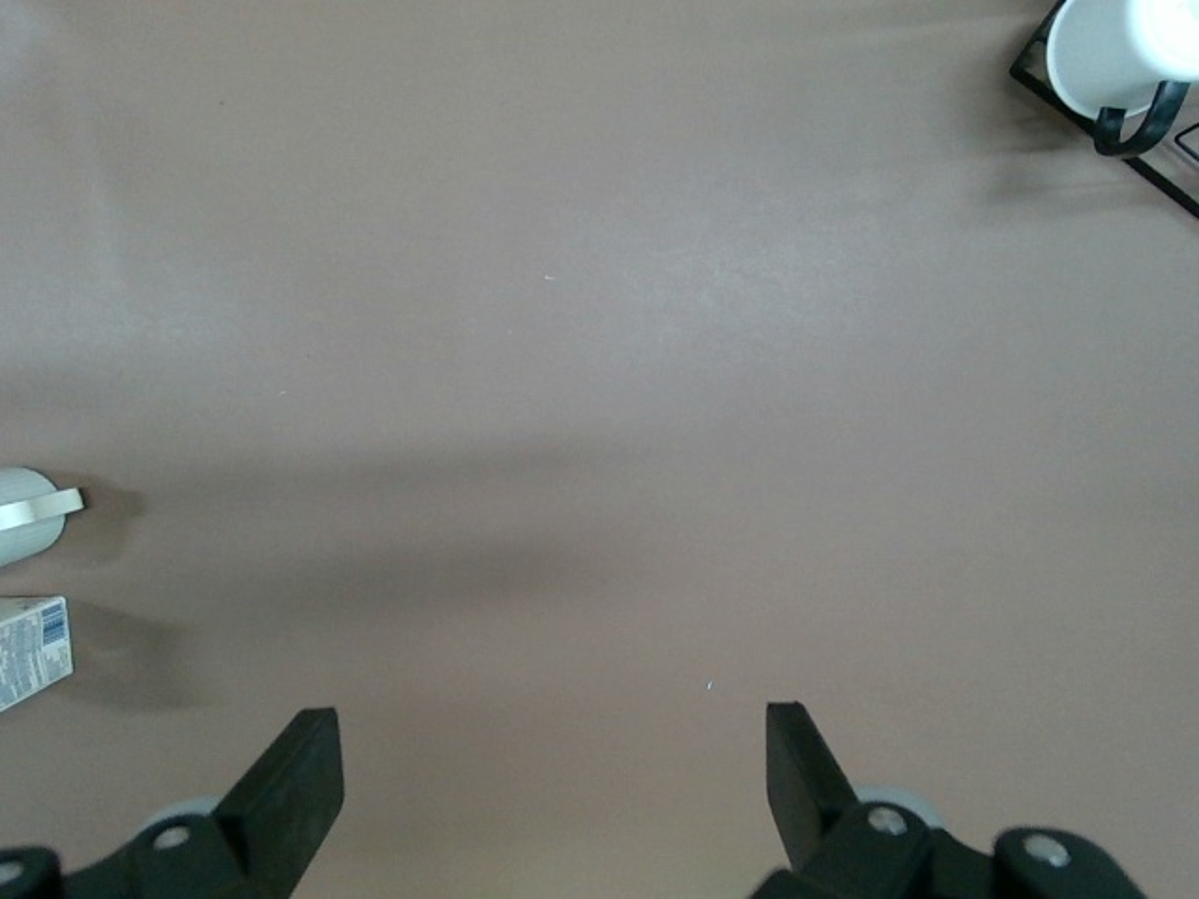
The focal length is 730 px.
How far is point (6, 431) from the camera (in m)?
0.61
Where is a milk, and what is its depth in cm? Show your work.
Pixel: (29, 645)
Endpoints: (36, 598), (36, 693)
Size in pixels = 693 - 598 = 95 px
True size ~ 7.9 cm
Distance = focal length * true size / size in pixels = 730 * 7.9 / 95 = 60.7 cm
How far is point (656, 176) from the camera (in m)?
0.56
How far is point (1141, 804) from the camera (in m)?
0.63
